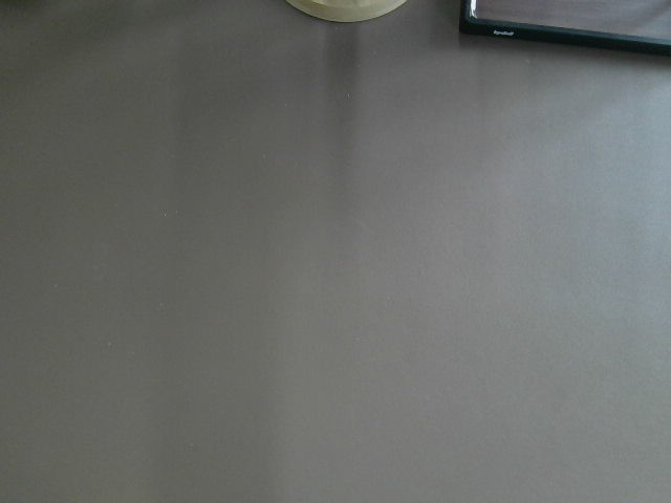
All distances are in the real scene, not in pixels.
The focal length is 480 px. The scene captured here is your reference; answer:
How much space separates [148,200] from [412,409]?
0.259 metres

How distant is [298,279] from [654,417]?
0.298 meters

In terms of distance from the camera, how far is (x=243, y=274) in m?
0.374

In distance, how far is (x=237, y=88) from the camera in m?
0.383

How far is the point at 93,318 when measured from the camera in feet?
1.210

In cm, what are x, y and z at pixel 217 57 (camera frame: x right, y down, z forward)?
(-9.4, -15.3, 38.4)

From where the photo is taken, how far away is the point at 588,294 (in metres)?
0.380

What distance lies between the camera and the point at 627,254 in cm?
38.3

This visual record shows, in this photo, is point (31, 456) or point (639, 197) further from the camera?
point (639, 197)

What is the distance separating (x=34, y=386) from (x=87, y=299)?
2.98 inches

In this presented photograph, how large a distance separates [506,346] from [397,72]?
0.761 feet

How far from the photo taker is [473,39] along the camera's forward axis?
0.390m

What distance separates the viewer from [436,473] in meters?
0.369

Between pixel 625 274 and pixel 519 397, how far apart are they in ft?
0.423

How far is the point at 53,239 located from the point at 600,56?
1.495 ft

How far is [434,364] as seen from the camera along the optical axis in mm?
374

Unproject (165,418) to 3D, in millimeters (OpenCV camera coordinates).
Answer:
(-129, 127, 366)

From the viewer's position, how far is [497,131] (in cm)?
38.6

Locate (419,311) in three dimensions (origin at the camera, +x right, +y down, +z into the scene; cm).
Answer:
(6.4, 4.8, 37.6)
